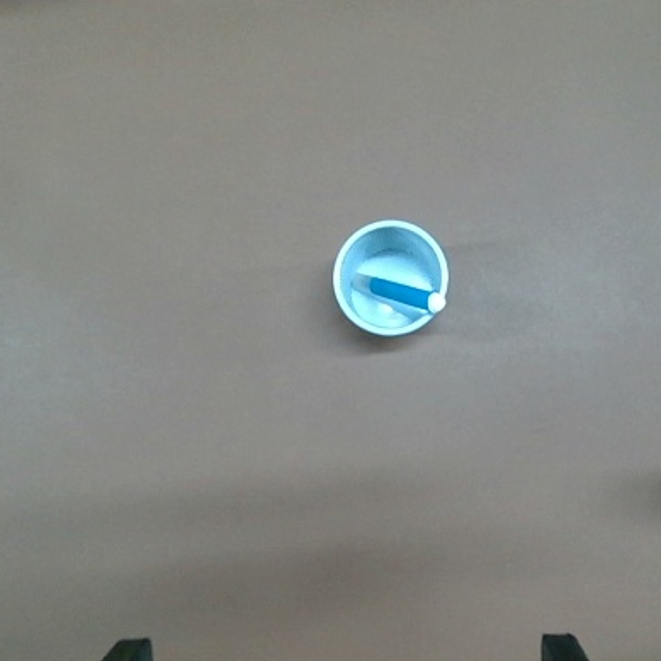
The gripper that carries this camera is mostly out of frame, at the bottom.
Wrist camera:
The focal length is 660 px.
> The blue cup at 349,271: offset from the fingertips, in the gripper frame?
Left by 2.2 cm, up by 13.2 cm, forward by 41.8 cm.
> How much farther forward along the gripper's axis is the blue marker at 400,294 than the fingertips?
Roughly 38.6 cm.
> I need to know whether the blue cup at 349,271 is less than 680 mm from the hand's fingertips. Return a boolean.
True
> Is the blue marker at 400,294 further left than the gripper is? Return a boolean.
False
